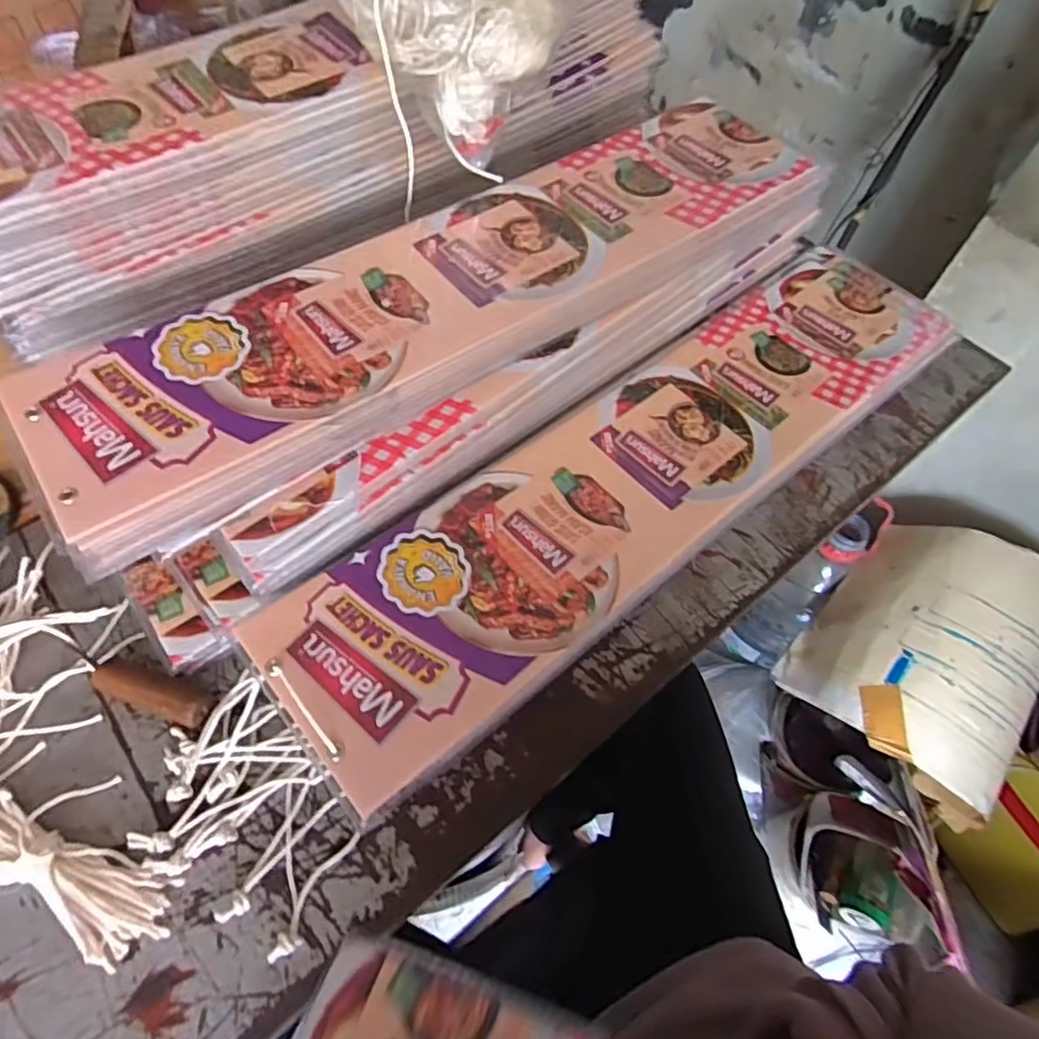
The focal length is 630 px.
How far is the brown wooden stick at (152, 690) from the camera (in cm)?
36.4
